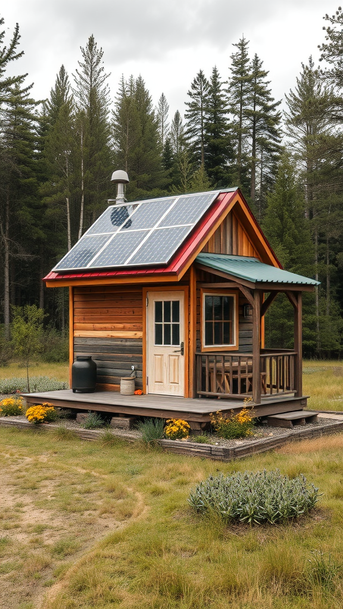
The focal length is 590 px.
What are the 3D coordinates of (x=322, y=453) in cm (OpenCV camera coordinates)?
(235, 232, 912)

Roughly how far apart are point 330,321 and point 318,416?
20.5 meters

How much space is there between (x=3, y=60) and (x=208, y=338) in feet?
80.2

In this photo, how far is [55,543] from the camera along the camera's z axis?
19.1 feet

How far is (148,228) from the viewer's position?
13.1 metres

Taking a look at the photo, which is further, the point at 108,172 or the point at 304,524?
the point at 108,172

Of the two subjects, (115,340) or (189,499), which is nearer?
(189,499)

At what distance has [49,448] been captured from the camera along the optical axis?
10.4 metres

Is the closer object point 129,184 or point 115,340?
point 115,340

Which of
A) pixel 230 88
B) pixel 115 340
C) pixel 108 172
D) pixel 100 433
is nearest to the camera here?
pixel 100 433

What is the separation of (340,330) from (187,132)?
18573 mm

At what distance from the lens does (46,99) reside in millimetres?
38312

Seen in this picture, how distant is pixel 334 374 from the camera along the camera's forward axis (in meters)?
21.1

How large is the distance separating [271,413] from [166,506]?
5.37m

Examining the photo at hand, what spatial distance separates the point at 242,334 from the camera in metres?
13.5

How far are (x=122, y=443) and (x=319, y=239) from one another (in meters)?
31.0

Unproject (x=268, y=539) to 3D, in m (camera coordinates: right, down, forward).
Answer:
(0.91, 2.22, 5.53)

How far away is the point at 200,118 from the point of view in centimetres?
4244

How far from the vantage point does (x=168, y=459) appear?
912cm

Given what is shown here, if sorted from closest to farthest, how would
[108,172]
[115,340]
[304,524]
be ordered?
[304,524] < [115,340] < [108,172]

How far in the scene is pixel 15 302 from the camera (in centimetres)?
4009

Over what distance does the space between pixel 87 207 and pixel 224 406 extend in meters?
23.8

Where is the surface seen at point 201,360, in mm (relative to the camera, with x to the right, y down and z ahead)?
(600, 1112, 11695)
